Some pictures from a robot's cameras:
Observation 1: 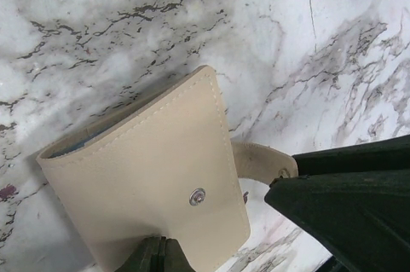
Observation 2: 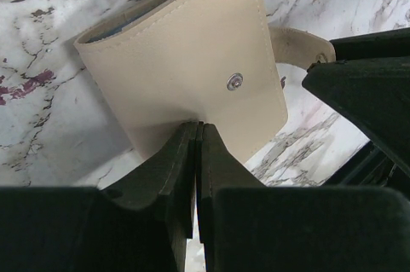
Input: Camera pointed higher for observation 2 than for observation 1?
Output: no
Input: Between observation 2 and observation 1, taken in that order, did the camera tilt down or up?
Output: up
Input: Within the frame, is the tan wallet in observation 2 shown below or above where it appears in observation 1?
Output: above
